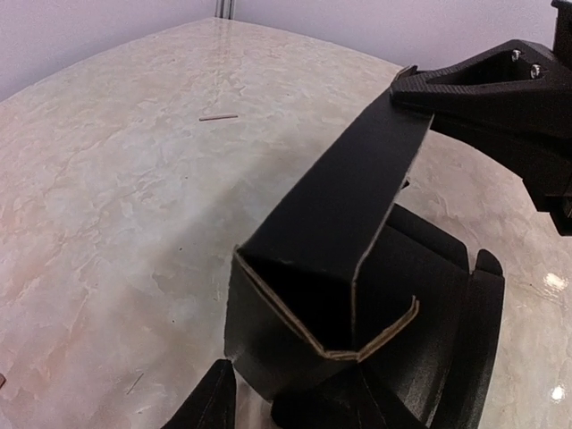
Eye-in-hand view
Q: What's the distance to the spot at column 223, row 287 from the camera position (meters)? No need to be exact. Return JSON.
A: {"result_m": 0.16}
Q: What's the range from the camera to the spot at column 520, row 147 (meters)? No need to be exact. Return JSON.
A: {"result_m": 0.10}
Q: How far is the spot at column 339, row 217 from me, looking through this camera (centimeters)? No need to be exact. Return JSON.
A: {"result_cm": 7}
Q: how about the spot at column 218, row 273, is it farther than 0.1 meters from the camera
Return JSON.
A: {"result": true}
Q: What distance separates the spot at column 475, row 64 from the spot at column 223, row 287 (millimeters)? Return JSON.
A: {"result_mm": 161}
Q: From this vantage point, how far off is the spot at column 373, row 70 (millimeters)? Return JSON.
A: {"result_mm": 452}
